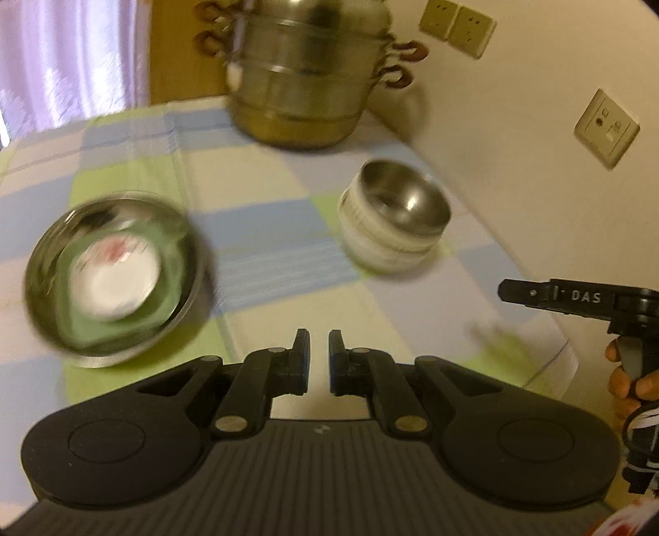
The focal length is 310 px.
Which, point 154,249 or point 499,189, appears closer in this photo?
point 154,249

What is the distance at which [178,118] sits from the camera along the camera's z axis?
504 mm

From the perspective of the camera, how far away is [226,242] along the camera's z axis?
1.179 ft

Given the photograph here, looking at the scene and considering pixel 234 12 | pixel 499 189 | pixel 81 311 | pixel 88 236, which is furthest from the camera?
pixel 499 189

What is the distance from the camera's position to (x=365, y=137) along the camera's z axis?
1.982 feet

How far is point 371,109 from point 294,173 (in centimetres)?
37.2

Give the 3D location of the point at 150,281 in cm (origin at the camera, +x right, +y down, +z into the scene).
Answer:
(-17.6, 2.1, 28.3)

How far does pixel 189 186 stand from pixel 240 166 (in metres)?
0.09

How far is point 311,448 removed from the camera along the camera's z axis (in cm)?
5.4

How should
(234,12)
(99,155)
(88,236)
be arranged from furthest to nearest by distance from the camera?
1. (99,155)
2. (234,12)
3. (88,236)

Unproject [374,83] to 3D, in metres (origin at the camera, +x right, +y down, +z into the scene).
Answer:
(0.089, -0.298, 0.449)

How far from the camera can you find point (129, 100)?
1.11 meters

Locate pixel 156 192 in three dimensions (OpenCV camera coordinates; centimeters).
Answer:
(-23.1, -9.7, 38.1)

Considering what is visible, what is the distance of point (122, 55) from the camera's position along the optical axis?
92.1cm

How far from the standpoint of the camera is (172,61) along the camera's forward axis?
1.535 ft

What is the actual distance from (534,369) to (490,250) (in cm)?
22.1

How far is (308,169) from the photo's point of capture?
48.7cm

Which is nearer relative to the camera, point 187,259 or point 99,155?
point 187,259

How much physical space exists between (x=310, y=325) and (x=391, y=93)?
58.5 centimetres

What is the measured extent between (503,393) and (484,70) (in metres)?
0.57

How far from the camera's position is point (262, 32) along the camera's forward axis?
13.35 inches

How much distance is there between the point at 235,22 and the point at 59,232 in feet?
1.26

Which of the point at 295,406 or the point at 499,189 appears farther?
the point at 499,189
